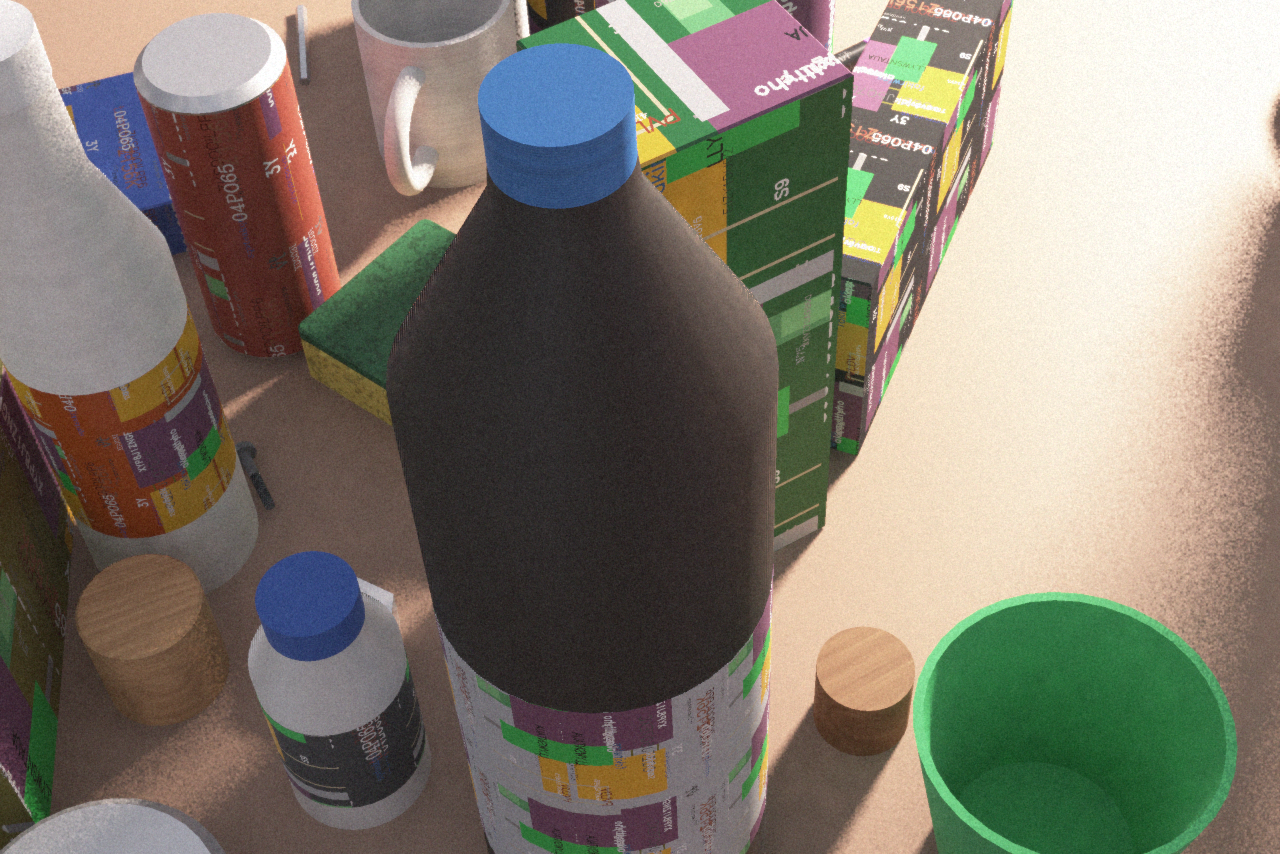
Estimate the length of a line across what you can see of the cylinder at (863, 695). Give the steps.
Actual size: about 4.2 cm
Endpoints: (859, 755), (868, 627)
Size in the image = sqrt((868 - 859)^2 + (755 - 627)^2) = 128 px
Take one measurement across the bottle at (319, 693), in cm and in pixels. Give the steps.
Actual size: about 4.5 cm
Endpoints: (262, 709), (410, 670)
Size in the image = sqrt((410 - 262)^2 + (709 - 670)^2) = 153 px
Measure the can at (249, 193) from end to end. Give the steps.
Actual size: about 13.7 cm
Endpoints: (193, 16), (300, 351)
Size in the image = sqrt((300 - 193)^2 + (351 - 16)^2) = 352 px
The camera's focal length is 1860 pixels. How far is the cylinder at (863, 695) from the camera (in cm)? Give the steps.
Distance from the camera = focal length * actual size / size in the image = 1860 * 4.2 / 128 = 61.0 cm
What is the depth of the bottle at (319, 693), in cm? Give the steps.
Distance from the camera = focal length * actual size / size in the image = 1860 * 4.5 / 153 = 54.7 cm
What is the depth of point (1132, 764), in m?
0.580
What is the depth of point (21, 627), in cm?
60.3
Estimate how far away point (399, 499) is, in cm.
68.7
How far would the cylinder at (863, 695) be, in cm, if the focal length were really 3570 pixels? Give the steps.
Distance from the camera = focal length * actual size / size in the image = 3570 * 4.2 / 128 = 117.1 cm
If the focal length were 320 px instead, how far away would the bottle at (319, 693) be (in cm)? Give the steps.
Distance from the camera = focal length * actual size / size in the image = 320 * 4.5 / 153 = 9.4 cm
